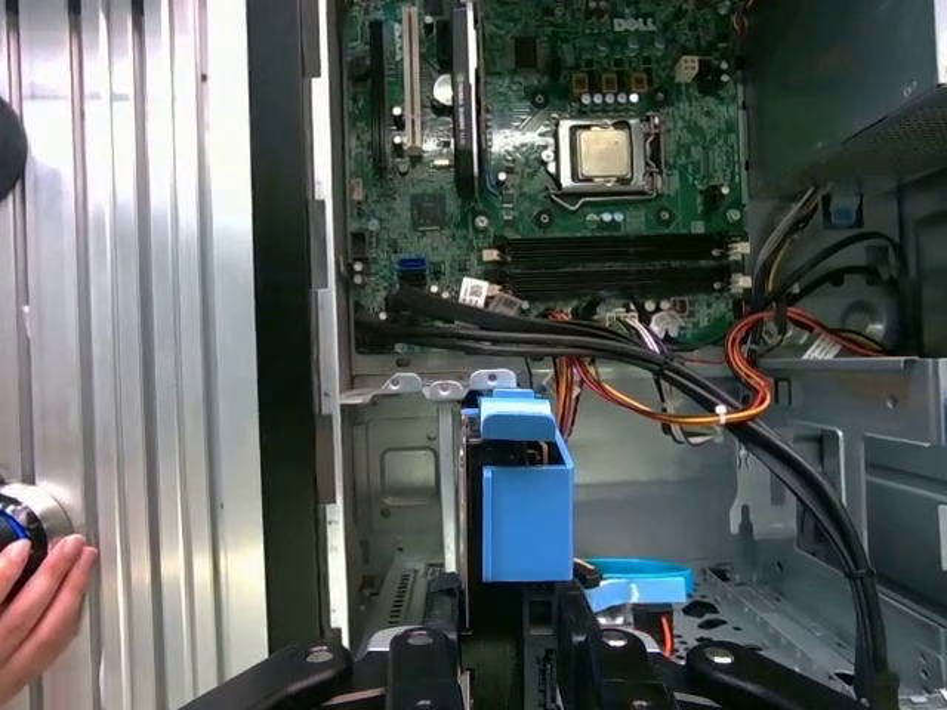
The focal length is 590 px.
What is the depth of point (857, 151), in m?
0.29
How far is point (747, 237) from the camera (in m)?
0.35
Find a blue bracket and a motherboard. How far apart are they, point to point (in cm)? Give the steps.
Blue bracket: at (527, 499), depth ~ 12.8 cm
Motherboard: at (543, 147), depth ~ 36.2 cm
Gap across the image ~ 16.6 cm
Depth gap = 36.2 - 12.8 = 23.4 cm
Distance = sqrt(gap across the image**2 + depth gap**2) = sqrt(16.6**2 + 23.4**2) = 28.7 cm
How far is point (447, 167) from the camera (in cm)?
36.1
